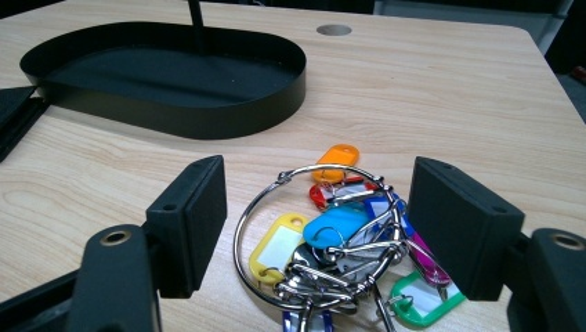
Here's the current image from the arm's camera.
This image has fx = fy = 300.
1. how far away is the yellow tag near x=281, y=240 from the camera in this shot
Approx. 16.2 centimetres.
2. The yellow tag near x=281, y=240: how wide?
Approx. 1.7 centimetres.
